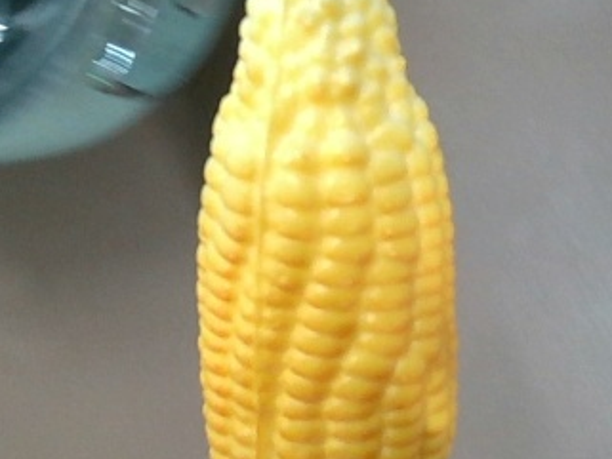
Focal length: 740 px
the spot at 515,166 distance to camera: 37 cm.
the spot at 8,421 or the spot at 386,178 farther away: The spot at 8,421.
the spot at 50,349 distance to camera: 43 cm.
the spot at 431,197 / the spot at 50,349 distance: 37 cm.
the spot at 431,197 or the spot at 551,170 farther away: The spot at 551,170.
